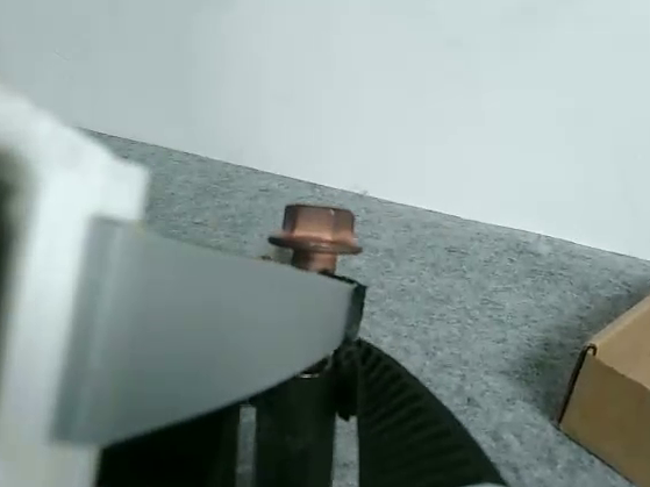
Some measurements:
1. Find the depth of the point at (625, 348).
251 mm
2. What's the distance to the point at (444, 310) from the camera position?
330 mm
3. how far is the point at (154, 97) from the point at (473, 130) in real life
325 mm
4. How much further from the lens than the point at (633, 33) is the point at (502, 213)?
86 mm
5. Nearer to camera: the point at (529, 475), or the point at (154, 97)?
The point at (529, 475)
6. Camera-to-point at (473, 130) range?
416 mm
